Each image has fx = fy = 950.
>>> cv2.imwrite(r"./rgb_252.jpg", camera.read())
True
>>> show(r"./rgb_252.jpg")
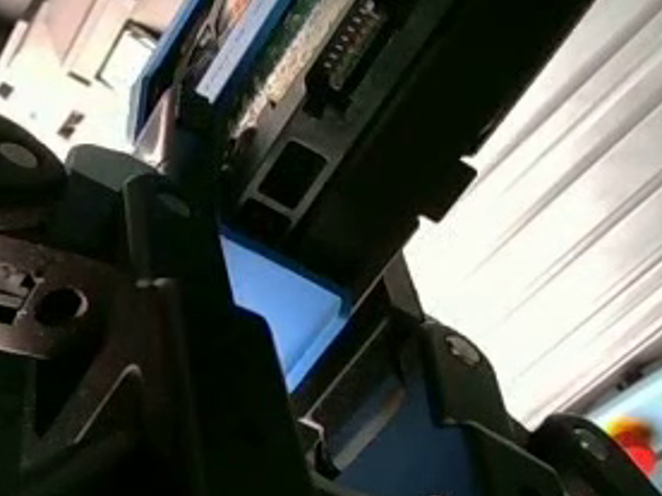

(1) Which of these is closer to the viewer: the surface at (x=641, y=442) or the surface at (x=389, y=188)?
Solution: The surface at (x=389, y=188)
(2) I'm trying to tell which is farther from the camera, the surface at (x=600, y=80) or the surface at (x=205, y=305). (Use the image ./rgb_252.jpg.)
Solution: The surface at (x=600, y=80)
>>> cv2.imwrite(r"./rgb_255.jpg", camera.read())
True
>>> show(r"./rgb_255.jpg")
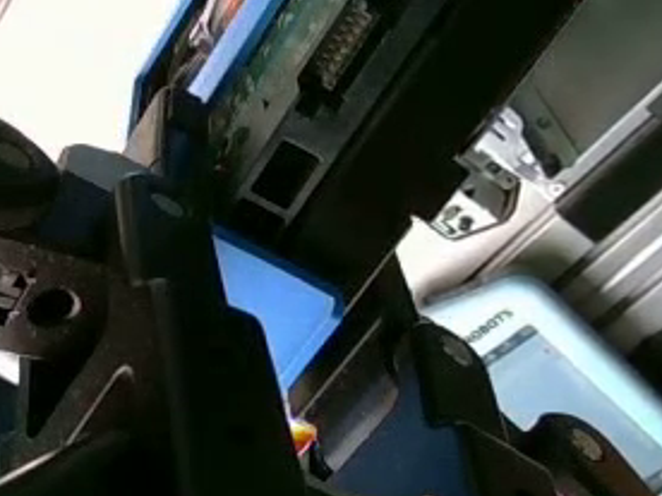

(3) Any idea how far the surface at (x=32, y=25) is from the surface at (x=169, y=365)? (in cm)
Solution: 41.0 cm
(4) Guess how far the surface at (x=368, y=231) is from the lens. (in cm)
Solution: 13.9 cm
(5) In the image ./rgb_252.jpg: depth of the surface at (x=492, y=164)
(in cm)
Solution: 54.7 cm
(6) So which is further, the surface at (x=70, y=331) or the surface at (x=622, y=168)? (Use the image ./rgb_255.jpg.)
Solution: The surface at (x=622, y=168)
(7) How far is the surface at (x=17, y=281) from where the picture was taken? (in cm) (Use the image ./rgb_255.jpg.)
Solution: 10.8 cm
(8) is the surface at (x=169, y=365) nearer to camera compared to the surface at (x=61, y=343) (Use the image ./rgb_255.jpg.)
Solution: Yes
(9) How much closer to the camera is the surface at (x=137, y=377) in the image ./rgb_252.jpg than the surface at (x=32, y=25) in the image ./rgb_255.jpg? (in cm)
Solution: 36.3 cm
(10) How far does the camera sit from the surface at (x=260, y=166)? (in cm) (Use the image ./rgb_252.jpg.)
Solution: 13.4 cm
